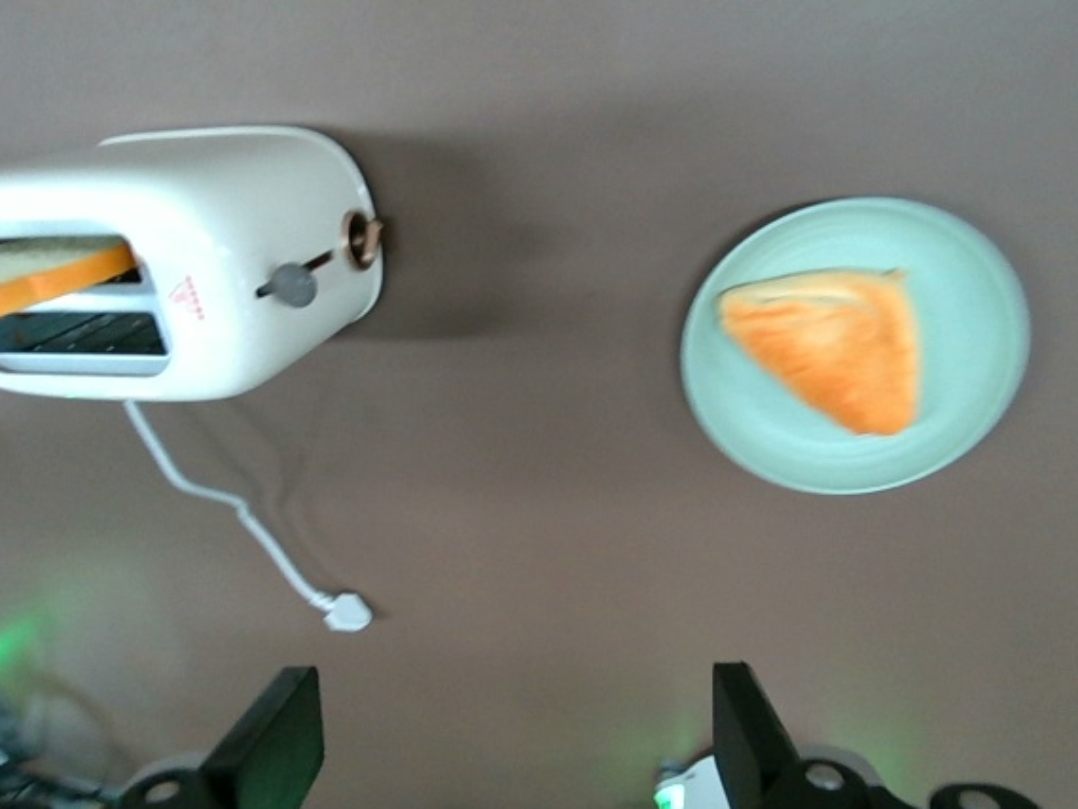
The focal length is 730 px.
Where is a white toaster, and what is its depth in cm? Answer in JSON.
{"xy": [247, 226], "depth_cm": 38.1}
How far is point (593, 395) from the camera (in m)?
0.53
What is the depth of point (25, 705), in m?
0.92
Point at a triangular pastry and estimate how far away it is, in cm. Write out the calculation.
Pixel: (832, 334)
Edge pixels: (747, 353), (917, 353)
Span in pixels = 917 - 747 = 170 px
True span ≈ 10.0 cm
Distance = focal length * true span / span in pixels = 730 * 10.0 / 170 = 42.9 cm
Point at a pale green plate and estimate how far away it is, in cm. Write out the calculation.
Pixel: (970, 307)
Edge pixels: (683, 380), (1026, 311)
Span in pixels = sqrt((1026 - 683)^2 + (380 - 311)^2) = 350 px
True span ≈ 20.8 cm
Distance = focal length * true span / span in pixels = 730 * 20.8 / 350 = 43.4 cm
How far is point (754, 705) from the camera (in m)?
0.12
